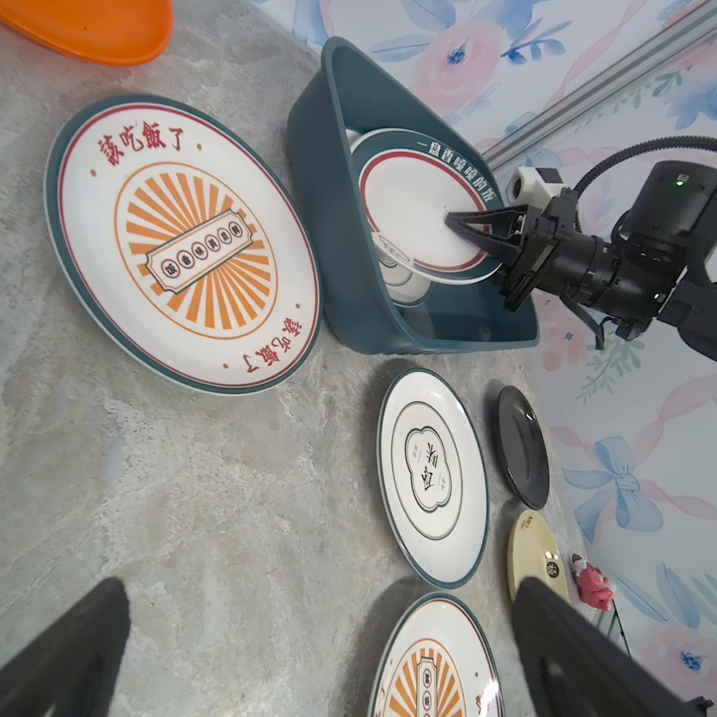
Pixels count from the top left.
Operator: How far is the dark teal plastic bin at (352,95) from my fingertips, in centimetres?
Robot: Looks like 39.4 cm.
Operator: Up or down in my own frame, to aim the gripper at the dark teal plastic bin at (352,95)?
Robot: Shift up.
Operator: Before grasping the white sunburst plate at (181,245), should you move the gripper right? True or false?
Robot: false
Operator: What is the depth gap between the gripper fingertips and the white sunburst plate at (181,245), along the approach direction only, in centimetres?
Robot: 19.5 cm in the pointing direction.
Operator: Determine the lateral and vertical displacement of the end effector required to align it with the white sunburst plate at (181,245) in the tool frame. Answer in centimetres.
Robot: Move 9.1 cm to the left and 3.7 cm up.
